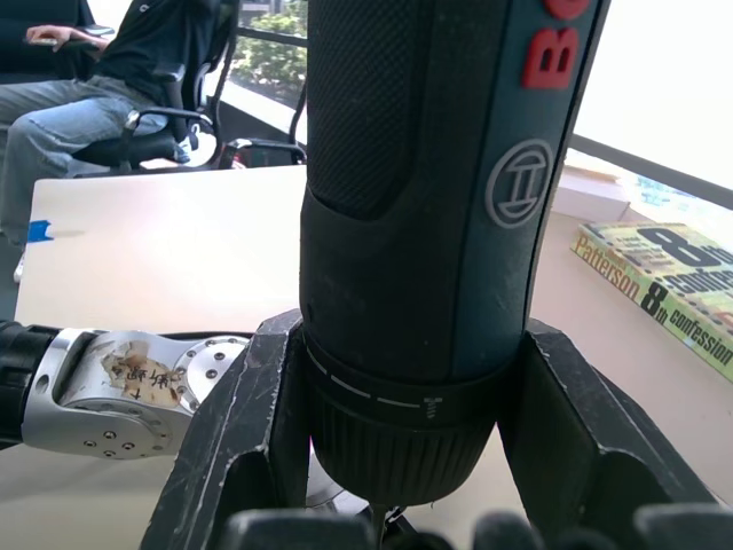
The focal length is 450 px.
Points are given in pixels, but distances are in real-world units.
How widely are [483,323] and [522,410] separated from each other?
21 millimetres

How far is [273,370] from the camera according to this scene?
69mm

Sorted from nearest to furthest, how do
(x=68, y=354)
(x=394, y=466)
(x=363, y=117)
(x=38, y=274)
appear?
(x=363, y=117), (x=394, y=466), (x=68, y=354), (x=38, y=274)

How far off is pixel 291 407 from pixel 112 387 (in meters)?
0.179

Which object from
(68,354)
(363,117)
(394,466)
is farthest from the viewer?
(68,354)

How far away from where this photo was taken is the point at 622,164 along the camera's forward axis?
86.5cm

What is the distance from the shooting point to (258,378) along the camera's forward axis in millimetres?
67

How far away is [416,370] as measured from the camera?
67 mm

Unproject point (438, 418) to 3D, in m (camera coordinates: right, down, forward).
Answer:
(0.012, 0.023, 0.071)

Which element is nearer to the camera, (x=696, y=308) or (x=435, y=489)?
(x=435, y=489)

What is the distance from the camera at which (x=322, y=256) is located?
6.6 cm

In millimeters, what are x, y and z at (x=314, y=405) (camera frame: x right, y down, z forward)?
(-9, 23, 80)

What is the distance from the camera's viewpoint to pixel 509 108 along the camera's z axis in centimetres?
5.4

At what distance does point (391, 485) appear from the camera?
0.081 meters

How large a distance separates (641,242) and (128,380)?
1.760 feet

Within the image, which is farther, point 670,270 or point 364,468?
point 670,270

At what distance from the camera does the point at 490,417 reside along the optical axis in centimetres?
7.8

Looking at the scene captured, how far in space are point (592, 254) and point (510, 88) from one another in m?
0.525

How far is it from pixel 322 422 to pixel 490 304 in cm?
3.7

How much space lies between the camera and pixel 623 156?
862mm

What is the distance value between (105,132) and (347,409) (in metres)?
1.683

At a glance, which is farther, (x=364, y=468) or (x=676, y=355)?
(x=676, y=355)

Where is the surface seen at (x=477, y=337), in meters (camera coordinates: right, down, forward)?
(0.016, 0.009, 0.066)
